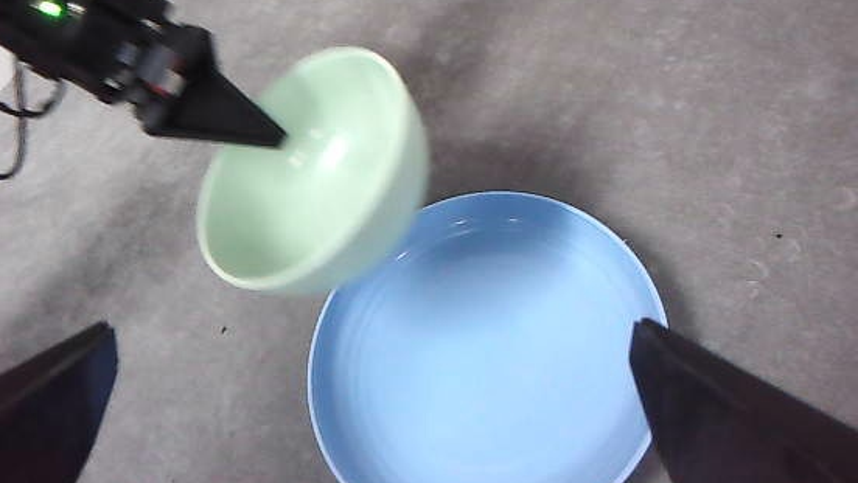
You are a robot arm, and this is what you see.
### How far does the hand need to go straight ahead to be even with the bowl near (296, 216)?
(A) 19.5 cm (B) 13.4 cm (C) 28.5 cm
C

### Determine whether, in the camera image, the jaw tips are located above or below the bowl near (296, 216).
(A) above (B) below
B

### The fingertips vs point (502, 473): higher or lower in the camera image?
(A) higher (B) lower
A

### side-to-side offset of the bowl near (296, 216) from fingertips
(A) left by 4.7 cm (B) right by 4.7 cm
A

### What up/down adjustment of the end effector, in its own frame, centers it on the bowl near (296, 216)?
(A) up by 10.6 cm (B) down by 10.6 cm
B

